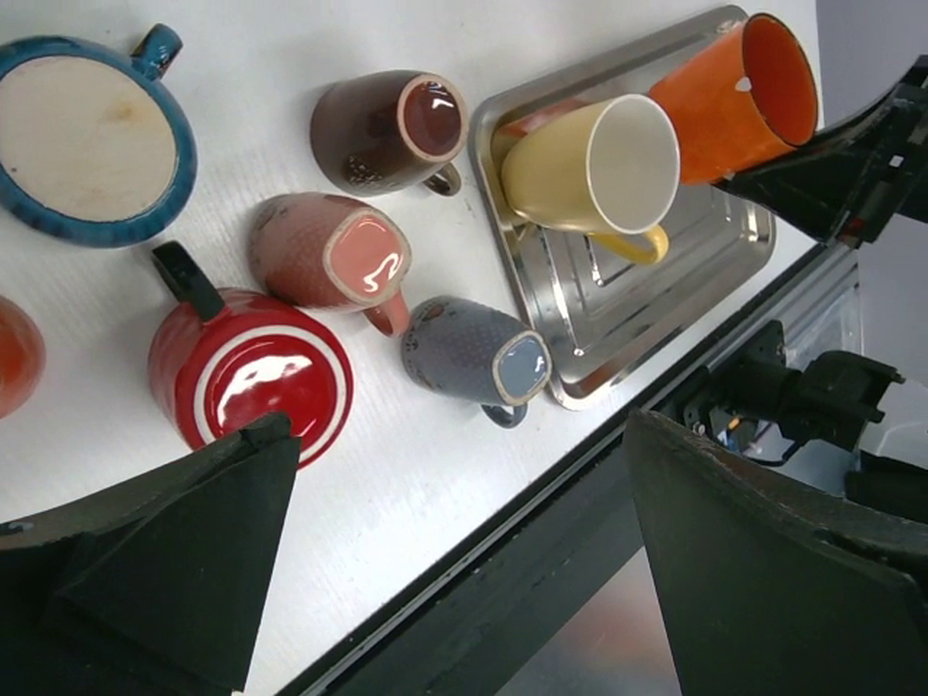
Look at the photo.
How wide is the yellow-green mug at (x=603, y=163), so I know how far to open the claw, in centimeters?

about 10.3 cm

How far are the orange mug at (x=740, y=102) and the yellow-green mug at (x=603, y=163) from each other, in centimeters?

about 8.8 cm

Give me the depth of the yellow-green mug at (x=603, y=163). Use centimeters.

about 37.9 cm

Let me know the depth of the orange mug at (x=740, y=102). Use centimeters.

about 34.9 cm

